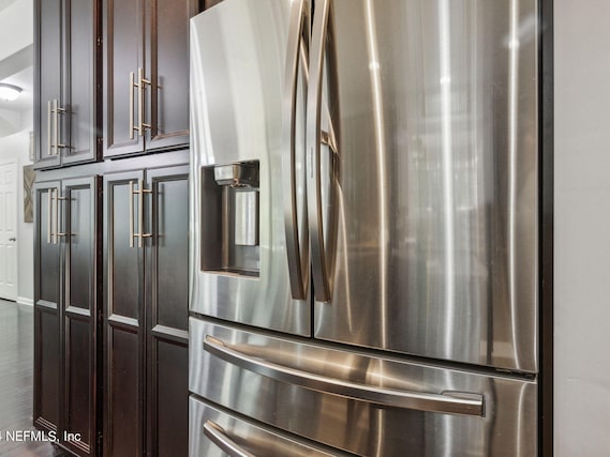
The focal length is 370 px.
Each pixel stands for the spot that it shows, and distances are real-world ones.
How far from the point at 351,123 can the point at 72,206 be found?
1.68 m

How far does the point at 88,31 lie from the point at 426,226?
190 cm

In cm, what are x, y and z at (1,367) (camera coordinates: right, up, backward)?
(-265, -122, -324)

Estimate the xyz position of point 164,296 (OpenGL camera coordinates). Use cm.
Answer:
(-55, -27, -146)

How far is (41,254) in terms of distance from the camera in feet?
6.93

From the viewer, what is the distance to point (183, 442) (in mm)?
1367

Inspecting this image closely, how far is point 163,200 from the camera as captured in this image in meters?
1.47

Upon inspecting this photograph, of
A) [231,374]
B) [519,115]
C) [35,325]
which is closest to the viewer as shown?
[519,115]

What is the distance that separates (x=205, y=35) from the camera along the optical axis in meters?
1.18

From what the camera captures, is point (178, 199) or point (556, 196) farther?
point (178, 199)

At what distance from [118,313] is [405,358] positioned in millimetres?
1374

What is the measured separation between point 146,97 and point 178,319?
90cm

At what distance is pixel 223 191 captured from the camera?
125cm

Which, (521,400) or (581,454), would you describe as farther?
(581,454)

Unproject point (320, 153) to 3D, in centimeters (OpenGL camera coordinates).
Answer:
(3, 17, -86)

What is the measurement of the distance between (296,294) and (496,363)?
1.51 feet

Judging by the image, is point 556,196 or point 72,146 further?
point 72,146

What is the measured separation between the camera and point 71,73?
1889 millimetres

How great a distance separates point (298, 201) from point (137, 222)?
3.06 ft

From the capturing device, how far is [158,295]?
1.49 metres

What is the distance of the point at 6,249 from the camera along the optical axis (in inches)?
238

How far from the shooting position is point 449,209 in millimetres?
739

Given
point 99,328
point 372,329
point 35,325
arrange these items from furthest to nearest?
1. point 35,325
2. point 99,328
3. point 372,329
